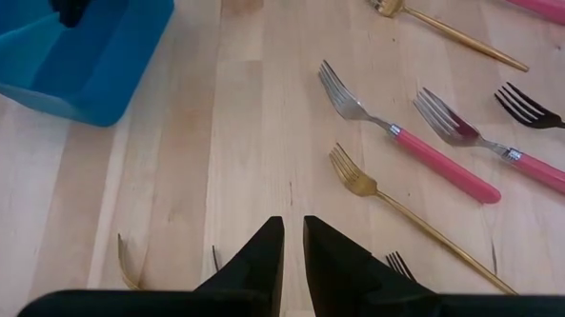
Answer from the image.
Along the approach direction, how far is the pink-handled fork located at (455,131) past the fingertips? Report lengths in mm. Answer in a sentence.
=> Only counting the approach direction, the pink-handled fork located at (455,131) is forward of the fingertip plane by 171 mm.
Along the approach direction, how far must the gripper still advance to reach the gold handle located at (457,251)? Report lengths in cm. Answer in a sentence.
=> The gripper's remaining advance to be level with the gold handle located at (457,251) is 11.6 cm.
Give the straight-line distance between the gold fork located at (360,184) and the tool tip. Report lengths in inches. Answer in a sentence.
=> Distance from the claw tips to the gold fork located at (360,184) is estimated at 6.6 in.
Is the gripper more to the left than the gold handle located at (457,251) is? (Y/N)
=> Y
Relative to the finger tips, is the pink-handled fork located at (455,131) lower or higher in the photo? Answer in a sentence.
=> The pink-handled fork located at (455,131) is higher in the photo.
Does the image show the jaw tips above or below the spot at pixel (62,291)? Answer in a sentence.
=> The jaw tips appear above the spot at pixel (62,291) in the image.
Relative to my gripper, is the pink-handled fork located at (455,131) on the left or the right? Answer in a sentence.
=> To reach the pink-handled fork located at (455,131), the hand has to go right.
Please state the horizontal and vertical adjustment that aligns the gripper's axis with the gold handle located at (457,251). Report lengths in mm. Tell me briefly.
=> Go 147 mm to the right and 88 mm down.
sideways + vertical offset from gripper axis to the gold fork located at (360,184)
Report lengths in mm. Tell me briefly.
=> Move 72 mm to the right and 41 mm down.
